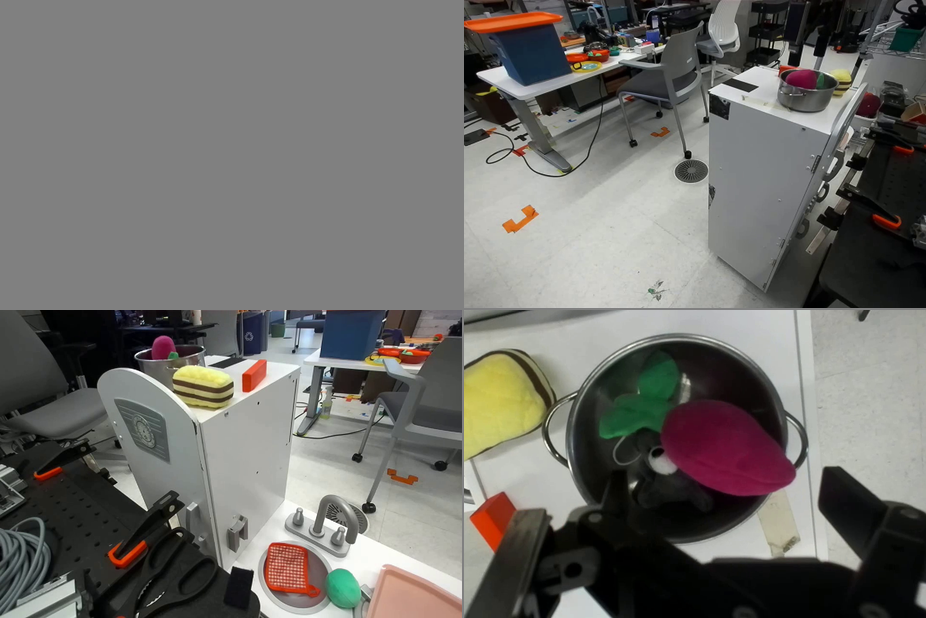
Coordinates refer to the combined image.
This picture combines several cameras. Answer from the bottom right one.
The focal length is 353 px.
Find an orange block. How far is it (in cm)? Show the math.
Position in the image: (494, 519)
Endpoints: (480, 534), (515, 508)
Size in pixels = sqrt((515 - 480)**2 + (534 - 508)**2) = 44 px
Physical size ~ 3.0 cm
Depth = focal length * physical size / size in pixels = 353 * 3.0 / 44 = 24.1 cm
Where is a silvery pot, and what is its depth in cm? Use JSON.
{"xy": [669, 337], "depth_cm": 17.9}
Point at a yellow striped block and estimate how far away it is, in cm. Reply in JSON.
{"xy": [476, 408], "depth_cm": 19.6}
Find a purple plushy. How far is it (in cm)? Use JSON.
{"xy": [725, 449], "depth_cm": 17.5}
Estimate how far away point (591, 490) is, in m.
0.210
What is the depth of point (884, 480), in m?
1.115
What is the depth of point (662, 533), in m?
0.217
